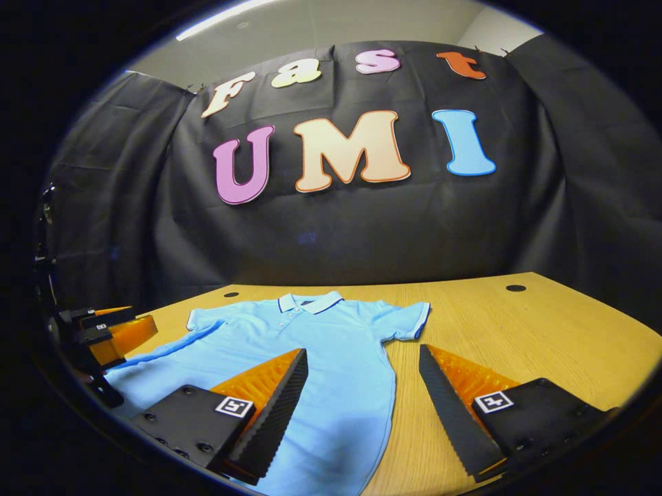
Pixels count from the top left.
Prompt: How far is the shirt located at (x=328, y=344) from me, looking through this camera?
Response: 32.2 cm

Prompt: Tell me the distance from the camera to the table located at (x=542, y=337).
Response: 19.0 cm

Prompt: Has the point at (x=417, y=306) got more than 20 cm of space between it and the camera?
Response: Yes

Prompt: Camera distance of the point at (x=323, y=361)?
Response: 27.9 cm

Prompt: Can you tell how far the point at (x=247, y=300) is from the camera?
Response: 59.2 cm

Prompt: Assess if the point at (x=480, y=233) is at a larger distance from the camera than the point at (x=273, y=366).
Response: Yes

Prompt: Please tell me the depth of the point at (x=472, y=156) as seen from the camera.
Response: 52.8 cm

